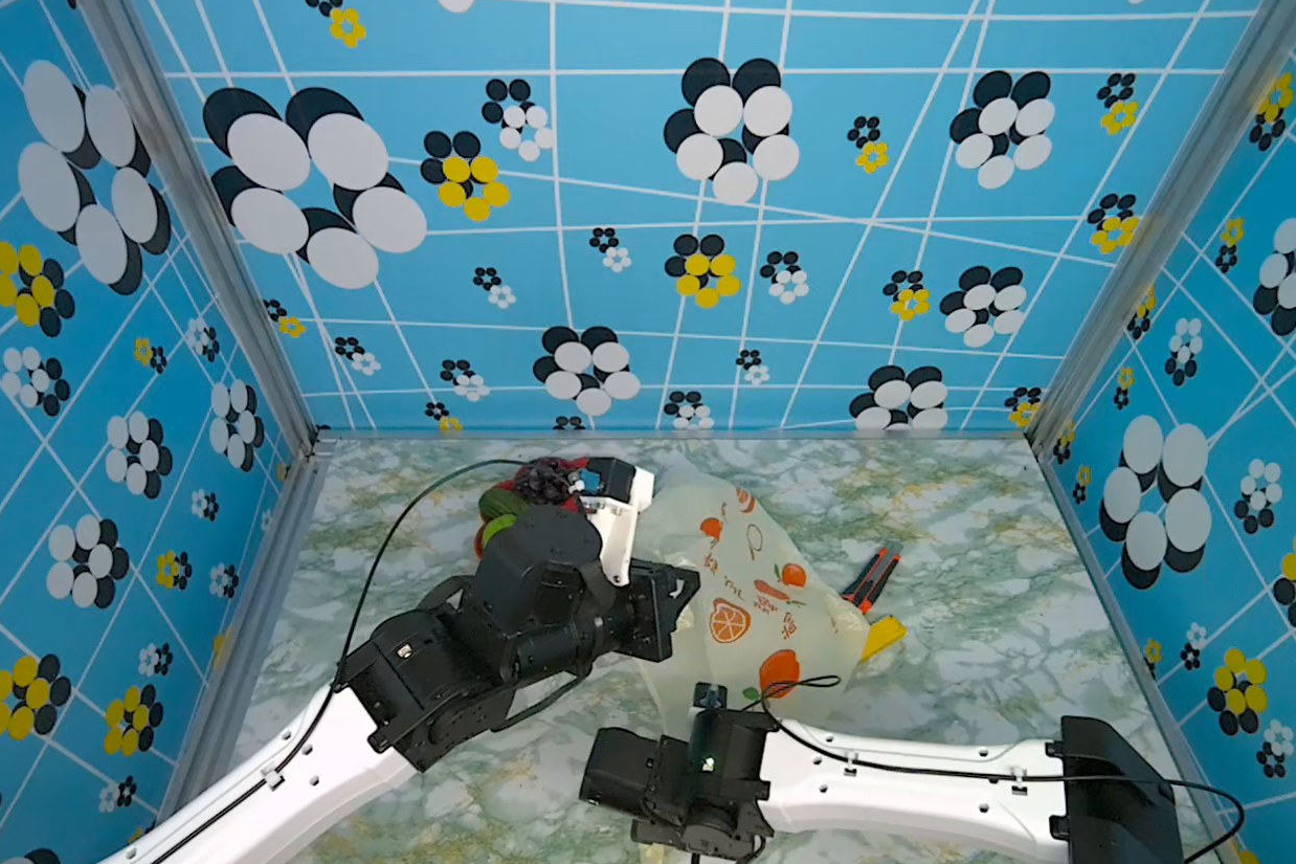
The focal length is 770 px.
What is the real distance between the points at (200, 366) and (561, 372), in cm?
49.1
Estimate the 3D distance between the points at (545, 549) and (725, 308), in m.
0.726
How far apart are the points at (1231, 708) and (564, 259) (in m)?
0.972
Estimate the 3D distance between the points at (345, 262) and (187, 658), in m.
0.551
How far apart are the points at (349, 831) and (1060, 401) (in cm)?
115.5
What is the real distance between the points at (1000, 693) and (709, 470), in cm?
50.2
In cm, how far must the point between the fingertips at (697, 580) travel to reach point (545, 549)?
21.8
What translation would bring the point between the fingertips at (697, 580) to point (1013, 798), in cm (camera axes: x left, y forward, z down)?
-16.3, -20.2, 10.5
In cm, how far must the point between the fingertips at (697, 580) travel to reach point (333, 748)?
31.8
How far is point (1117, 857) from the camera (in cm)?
40.7
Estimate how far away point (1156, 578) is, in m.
1.007
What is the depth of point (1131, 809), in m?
0.474
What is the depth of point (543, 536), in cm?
46.8
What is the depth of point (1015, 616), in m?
1.020
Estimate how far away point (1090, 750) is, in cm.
44.6
